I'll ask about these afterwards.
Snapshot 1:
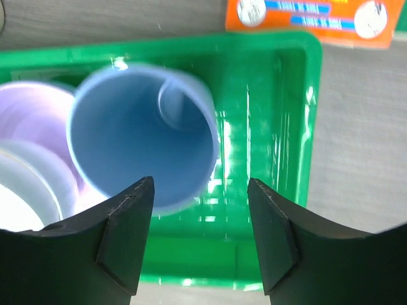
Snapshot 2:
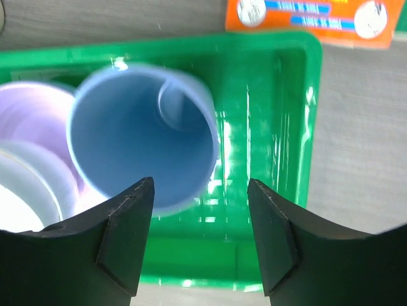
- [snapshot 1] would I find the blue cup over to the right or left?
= left
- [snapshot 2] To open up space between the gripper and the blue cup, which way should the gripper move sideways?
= right
